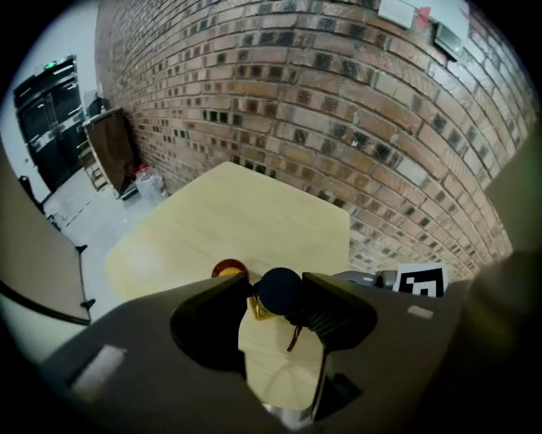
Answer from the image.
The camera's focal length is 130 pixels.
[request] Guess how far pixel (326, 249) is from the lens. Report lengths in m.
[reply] Approximately 0.345 m.
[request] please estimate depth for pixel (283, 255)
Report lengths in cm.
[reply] 31.4 cm.
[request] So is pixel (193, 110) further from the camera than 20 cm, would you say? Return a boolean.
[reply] True
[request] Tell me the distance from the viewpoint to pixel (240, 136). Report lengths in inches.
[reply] About 18.6 in from the camera.
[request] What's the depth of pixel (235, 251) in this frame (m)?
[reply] Estimated at 0.299 m.
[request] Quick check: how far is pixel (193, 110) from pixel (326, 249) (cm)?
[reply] Looks like 82.7 cm.
